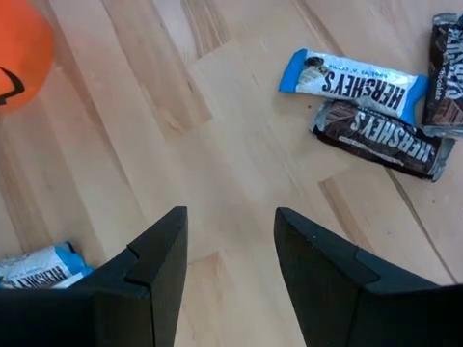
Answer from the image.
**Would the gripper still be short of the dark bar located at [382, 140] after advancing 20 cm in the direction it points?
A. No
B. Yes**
A

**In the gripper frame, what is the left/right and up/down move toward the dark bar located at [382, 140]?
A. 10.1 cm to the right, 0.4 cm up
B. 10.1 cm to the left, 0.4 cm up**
A

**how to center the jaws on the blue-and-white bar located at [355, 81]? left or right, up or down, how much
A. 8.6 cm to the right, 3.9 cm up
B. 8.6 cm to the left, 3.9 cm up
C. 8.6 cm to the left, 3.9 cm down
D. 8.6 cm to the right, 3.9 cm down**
A

